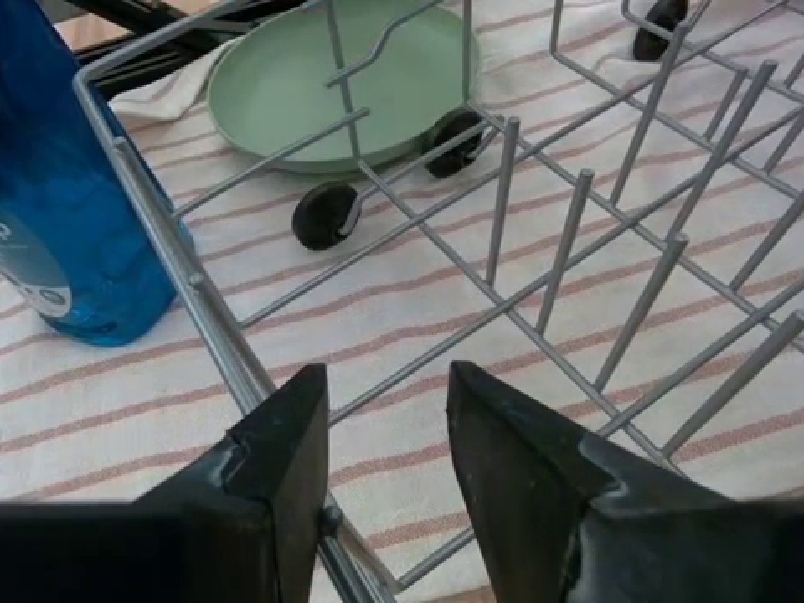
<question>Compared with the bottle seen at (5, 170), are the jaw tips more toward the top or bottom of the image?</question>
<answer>Bottom.</answer>
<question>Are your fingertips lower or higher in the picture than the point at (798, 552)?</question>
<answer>Higher.</answer>
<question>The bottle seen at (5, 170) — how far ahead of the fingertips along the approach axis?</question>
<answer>13 cm.</answer>
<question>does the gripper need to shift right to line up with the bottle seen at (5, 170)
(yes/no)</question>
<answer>No.</answer>
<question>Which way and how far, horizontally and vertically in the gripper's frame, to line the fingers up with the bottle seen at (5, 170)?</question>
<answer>Left: 15 cm / up: 3 cm.</answer>
